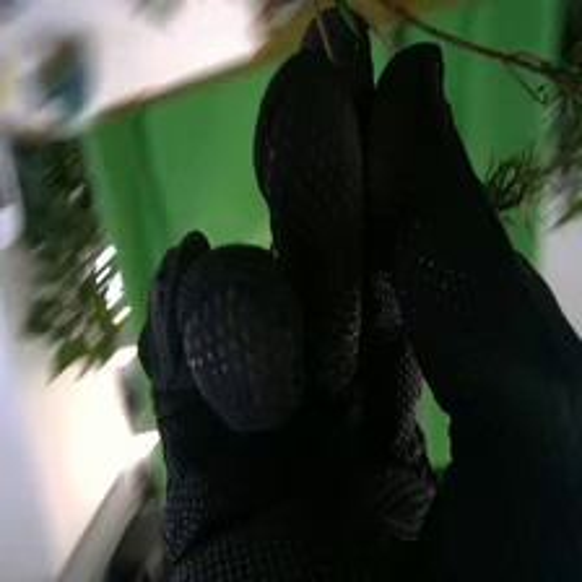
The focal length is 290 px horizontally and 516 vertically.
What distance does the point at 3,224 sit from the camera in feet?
6.692

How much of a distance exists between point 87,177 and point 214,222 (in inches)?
68.15

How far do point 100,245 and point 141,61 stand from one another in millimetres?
2571

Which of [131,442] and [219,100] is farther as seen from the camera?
[131,442]

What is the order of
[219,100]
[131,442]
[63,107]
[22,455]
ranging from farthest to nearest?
1. [131,442]
2. [22,455]
3. [219,100]
4. [63,107]

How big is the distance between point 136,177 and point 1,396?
6.289ft

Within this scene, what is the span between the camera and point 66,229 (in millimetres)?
2359

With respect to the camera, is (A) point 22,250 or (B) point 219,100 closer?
(B) point 219,100

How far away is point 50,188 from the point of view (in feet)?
7.589

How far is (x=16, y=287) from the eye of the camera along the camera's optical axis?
224.4cm

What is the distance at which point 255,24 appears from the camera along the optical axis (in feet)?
1.006

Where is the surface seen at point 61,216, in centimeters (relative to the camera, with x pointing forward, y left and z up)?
(234.3, 187.7, 32.6)

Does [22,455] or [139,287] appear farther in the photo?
[22,455]

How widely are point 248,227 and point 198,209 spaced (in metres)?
0.222

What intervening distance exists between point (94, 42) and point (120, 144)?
116.1cm

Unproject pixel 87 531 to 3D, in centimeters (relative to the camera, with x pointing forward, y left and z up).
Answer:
(267.5, 190.3, -125.6)

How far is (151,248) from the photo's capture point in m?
1.304

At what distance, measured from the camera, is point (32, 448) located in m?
2.265

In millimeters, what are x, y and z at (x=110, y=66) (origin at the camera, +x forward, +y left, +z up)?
(285, 179, 123)

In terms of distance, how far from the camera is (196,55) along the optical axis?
12.74 inches

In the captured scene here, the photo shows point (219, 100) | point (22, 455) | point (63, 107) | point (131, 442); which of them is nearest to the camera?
point (63, 107)

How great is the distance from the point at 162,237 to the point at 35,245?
5.909 ft

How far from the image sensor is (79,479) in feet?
8.605
